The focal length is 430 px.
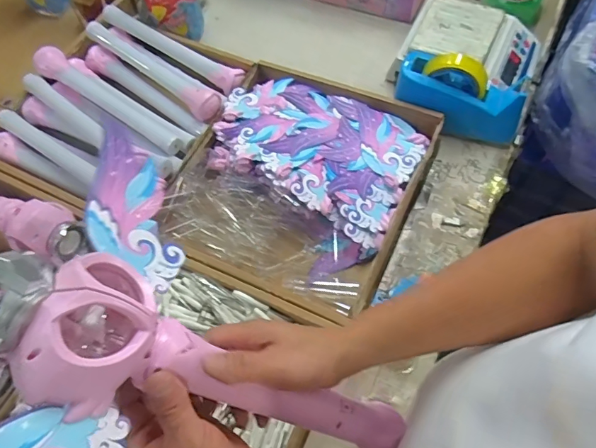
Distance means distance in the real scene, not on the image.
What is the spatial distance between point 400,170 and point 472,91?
0.541 ft

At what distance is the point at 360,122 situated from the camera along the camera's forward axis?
2.314 feet

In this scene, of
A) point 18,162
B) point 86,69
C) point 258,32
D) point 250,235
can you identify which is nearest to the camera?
point 250,235

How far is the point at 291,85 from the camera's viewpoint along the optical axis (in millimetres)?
756

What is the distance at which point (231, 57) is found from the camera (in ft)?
2.616

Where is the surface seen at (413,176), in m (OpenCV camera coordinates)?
(0.174, -0.072, 0.654)

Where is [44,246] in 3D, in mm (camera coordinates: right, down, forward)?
(-348, 31, 596)

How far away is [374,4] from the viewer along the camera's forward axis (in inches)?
34.41

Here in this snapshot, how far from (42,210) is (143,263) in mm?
343

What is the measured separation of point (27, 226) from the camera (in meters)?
0.586

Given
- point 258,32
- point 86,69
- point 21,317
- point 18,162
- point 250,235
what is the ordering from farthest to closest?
1. point 258,32
2. point 86,69
3. point 18,162
4. point 250,235
5. point 21,317

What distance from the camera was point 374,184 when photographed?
65.9cm

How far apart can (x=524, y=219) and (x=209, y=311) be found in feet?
2.668

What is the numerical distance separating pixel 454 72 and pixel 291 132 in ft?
0.862

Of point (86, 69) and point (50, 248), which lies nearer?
point (50, 248)

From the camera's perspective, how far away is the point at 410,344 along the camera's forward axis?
349mm

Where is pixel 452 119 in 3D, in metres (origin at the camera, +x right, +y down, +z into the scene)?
(0.253, -0.171, 0.712)

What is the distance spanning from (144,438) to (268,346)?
10.6 cm

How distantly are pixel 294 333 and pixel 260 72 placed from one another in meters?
0.575

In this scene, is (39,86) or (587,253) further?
(39,86)

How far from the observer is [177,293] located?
0.601 meters

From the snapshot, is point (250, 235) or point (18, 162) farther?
point (18, 162)

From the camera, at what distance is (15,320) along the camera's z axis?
0.853ft
